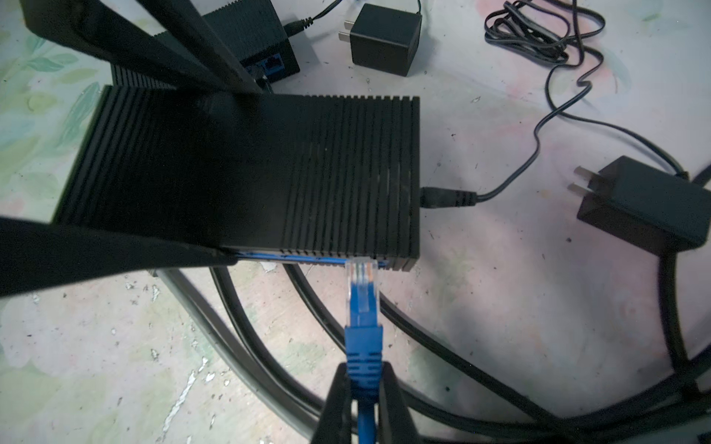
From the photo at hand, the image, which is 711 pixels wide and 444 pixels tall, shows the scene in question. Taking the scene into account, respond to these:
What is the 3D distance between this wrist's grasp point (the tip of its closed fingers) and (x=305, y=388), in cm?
7.4

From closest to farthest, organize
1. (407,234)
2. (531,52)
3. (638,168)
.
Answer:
1. (407,234)
2. (638,168)
3. (531,52)

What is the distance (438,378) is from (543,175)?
0.15 meters

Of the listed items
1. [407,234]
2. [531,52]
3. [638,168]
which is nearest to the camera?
[407,234]

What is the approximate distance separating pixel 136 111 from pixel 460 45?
235 mm

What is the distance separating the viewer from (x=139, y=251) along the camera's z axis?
0.225 ft

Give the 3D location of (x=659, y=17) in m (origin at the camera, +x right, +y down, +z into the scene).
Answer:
(0.246, -0.168, 0.208)

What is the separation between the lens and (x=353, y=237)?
9.1 cm

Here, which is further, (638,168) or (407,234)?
(638,168)

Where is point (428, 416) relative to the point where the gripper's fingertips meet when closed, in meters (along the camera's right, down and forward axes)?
(0.037, 0.044, 0.043)

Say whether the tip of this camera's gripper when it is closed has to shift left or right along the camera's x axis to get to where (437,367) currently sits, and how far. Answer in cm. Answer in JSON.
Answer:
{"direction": "right", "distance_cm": 4.6}

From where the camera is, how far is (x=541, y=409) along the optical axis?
12.9 cm

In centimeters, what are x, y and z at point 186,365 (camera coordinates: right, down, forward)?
(-11.2, 7.9, 15.9)

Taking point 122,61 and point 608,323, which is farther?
point 608,323

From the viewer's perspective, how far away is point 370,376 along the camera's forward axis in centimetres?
8.1

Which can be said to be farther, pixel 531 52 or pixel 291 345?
pixel 531 52

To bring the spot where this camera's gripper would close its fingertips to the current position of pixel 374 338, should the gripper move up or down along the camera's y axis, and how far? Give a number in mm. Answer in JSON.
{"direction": "up", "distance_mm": 18}

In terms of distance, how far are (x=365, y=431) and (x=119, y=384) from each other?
0.18 meters

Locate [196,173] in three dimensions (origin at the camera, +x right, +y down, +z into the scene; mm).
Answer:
(-65, -22, 99)

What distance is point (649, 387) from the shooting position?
13.1cm

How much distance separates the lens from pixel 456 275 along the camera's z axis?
6.36 inches

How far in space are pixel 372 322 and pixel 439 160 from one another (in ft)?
0.46

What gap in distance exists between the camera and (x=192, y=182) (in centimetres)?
9.8

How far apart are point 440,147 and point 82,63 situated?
0.35 meters

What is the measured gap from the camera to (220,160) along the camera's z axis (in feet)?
0.33

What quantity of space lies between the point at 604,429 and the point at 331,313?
154mm

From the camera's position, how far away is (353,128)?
0.10 metres
